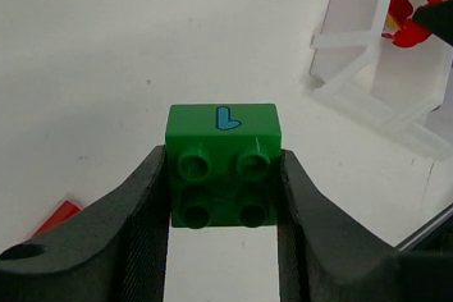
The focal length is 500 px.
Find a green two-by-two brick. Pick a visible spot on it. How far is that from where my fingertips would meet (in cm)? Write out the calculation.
Where the fingertips would meet: pixel (226, 156), depth: about 14.9 cm
Green two-by-two brick: pixel (223, 138), depth: about 13.2 cm
Ahead = object depth - fingertip depth = 13.2 - 14.9 = -1.7 cm
Right of the fingertips: about 0.0 cm
Down from the fingertips: about -0.7 cm
Distance = sqrt(ahead^2 + right^2 + down^2) = sqrt((-1.7)^2 + 0.0^2 + (-0.7)^2) = 1.8 cm
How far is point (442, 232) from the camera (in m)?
0.658
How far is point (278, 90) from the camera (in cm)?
48.3
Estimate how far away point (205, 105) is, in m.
0.148
